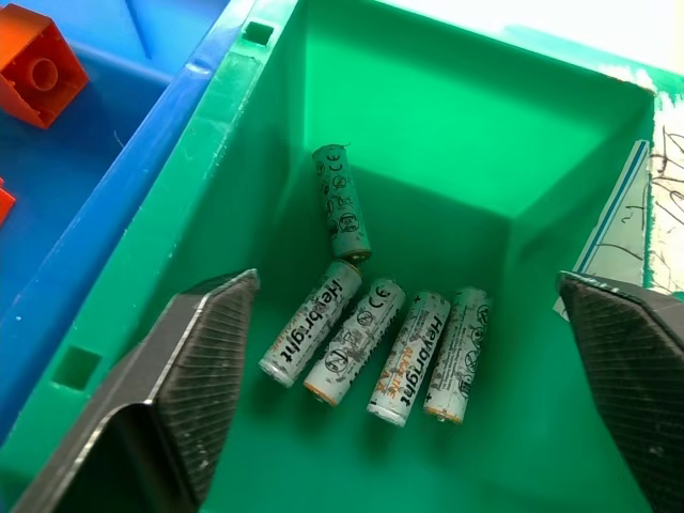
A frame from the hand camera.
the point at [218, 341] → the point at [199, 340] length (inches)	0.3
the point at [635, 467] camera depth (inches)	2.9
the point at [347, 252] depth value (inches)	7.6
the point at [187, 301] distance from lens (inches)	2.9
